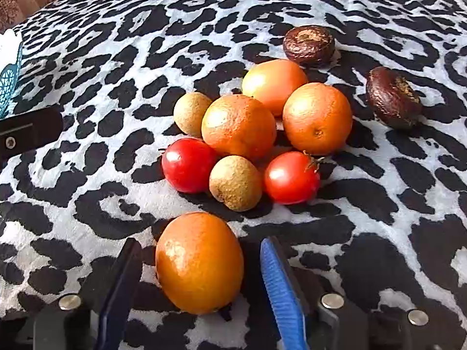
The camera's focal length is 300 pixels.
Operator: On which side should I place a label so it sits over the dark wrinkled fruit seen at (394, 101), left or right?
a: left
b: right
Robot: b
Operator: Counting pixel rows from the top of the image, which of the small tan fruit seen at (234, 178) or the dark wrinkled fruit seen at (394, 101) has the higher row index?
a: the dark wrinkled fruit
b: the small tan fruit
Robot: b
Operator: If a robot used the small tan fruit seen at (234, 178)'s position as its estimate of where the dark wrinkled fruit seen at (394, 101) is, which way would that estimate be off in the image, left or right?
a: right
b: left
Robot: b
